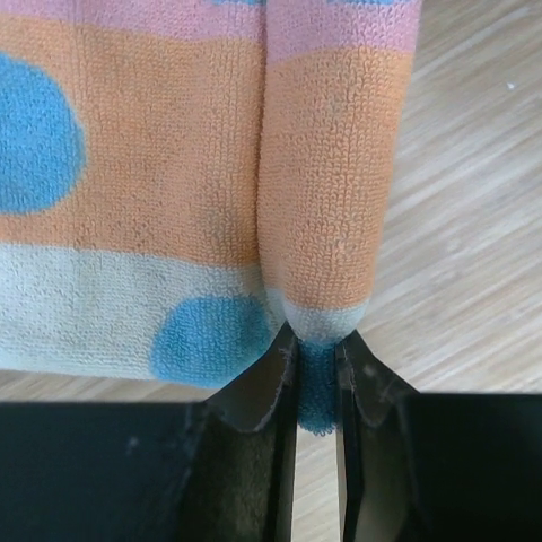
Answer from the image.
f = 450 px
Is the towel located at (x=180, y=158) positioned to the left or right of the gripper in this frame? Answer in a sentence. Measured against the claw, the towel located at (x=180, y=158) lies left.
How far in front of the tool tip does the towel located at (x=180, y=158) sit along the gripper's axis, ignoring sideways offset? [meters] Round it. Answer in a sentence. Only counting the approach direction, the towel located at (x=180, y=158) is forward of the fingertip plane by 0.03m.
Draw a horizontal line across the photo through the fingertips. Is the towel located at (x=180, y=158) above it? Yes.
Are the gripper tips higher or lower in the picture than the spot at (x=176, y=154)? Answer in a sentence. In the picture, the gripper tips appear lower than the spot at (x=176, y=154).
